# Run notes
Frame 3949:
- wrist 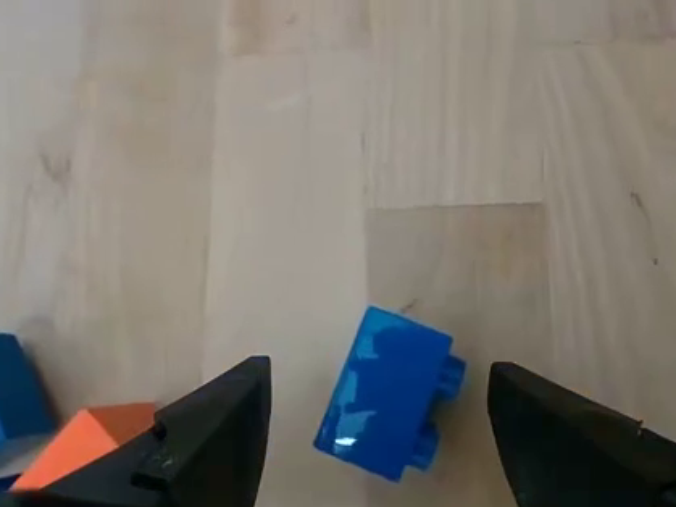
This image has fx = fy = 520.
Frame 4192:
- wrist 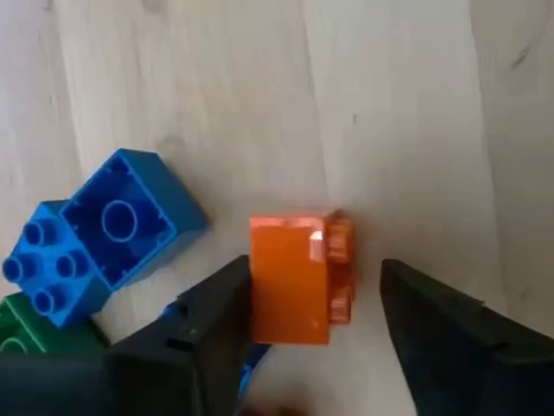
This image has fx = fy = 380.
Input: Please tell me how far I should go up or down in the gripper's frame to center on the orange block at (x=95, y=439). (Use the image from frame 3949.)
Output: Down 0.5 inches.
